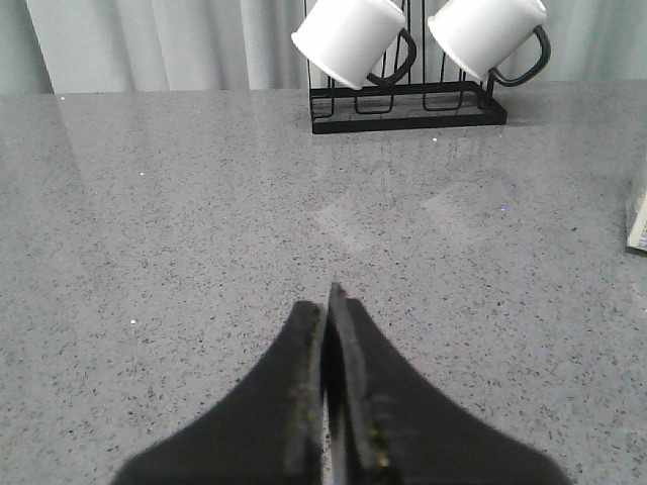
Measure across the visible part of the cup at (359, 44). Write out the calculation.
Physical span ≈ 13.0 cm
Edges: (295, 44), (414, 44)
Apparent span = 414 - 295 = 119 px
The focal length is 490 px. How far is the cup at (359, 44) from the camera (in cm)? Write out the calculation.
Depth = focal length · physical span / apparent span = 490 · 13.0 / 119 = 53.5 cm
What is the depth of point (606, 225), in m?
0.389
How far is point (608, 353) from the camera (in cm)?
27.9
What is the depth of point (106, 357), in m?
0.290
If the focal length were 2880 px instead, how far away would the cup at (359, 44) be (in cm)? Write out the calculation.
Depth = focal length · physical span / apparent span = 2880 · 13.0 / 119 = 314.6 cm
